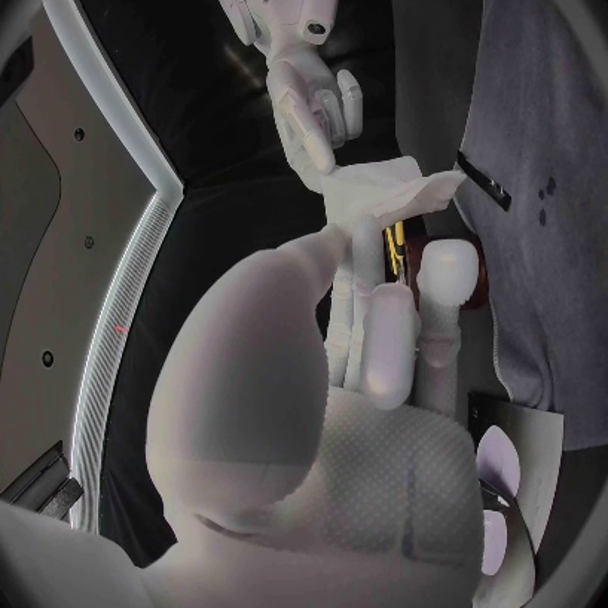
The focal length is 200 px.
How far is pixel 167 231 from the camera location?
111.3 centimetres

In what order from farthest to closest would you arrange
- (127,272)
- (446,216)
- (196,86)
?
(127,272) → (196,86) → (446,216)

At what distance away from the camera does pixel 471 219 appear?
199mm

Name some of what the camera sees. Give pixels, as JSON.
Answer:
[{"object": "packet", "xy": [515, 477]}, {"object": "mask", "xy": [388, 193]}]

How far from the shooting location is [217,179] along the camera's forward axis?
1.081m

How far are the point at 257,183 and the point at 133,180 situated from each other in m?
0.828

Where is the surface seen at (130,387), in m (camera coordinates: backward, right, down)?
(-0.911, -1.044, 0.418)

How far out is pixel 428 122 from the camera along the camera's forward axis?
28.2 cm

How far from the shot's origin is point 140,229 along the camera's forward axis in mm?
962

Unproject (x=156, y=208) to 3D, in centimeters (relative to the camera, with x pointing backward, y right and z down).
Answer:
(-103.3, -94.5, -47.9)

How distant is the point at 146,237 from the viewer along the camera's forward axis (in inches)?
39.36

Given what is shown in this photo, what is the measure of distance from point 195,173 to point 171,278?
23.07 inches

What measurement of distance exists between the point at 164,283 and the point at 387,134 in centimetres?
135.5

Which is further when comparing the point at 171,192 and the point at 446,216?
the point at 171,192

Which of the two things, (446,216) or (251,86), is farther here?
(251,86)

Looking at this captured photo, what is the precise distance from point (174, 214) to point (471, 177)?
1483 mm

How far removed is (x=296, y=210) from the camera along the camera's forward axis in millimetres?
881

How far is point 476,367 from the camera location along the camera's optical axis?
0.686 feet
